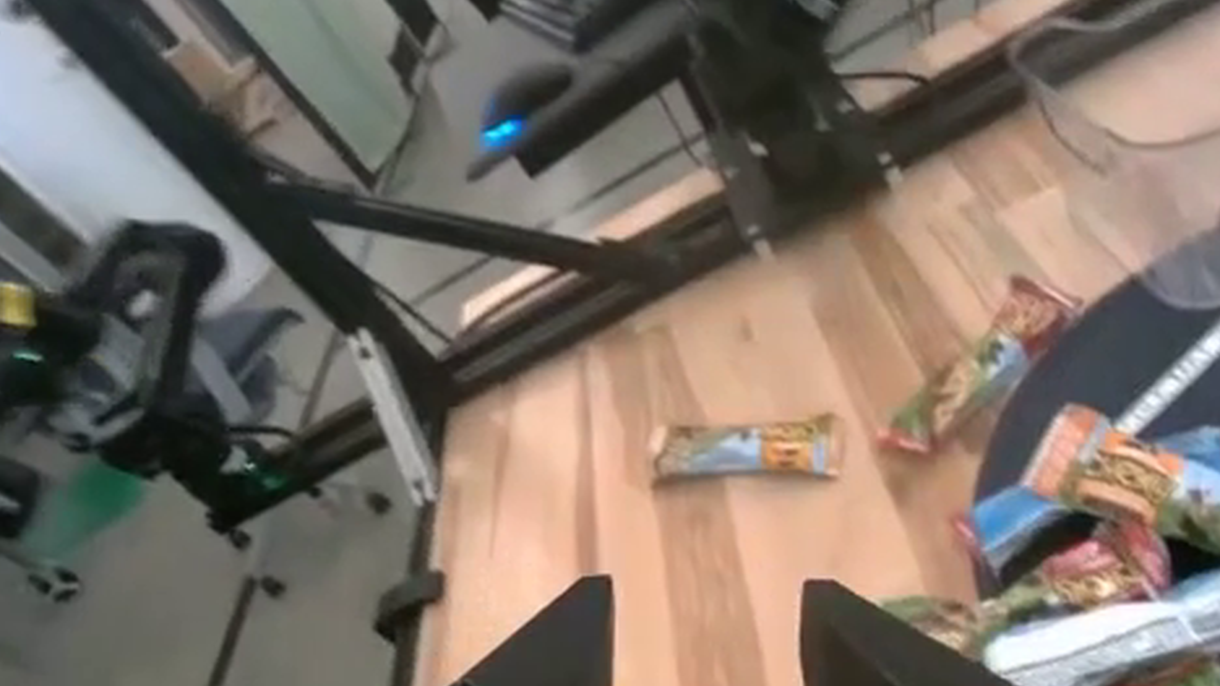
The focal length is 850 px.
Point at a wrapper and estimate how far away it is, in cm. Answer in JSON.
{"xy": [1038, 311], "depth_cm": 45.3}
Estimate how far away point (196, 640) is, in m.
2.470
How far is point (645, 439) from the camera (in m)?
0.590
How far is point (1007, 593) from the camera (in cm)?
35.5
